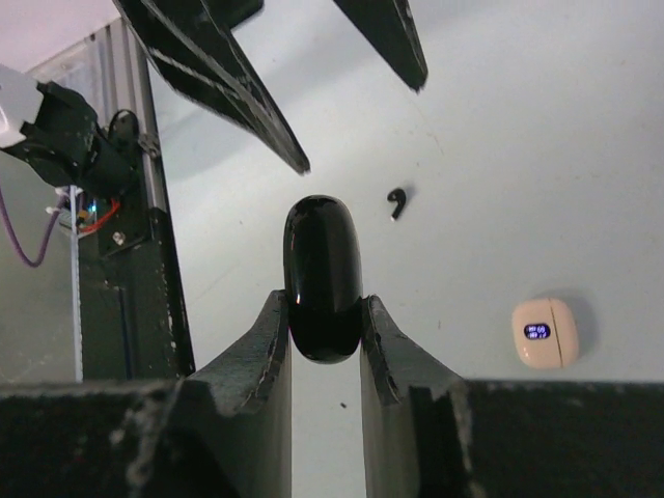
How far back from the lens is point 330,299? Report lengths in centimeters. Just the number.
12.6
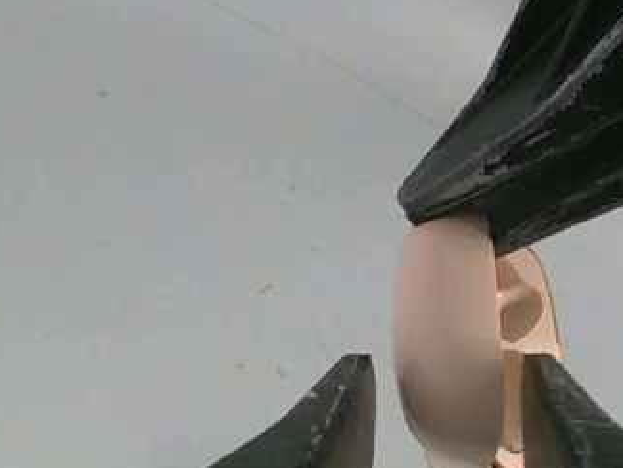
How far back from the lens is point 309,43? Report lengths in centimeters. Just the number.
41.3
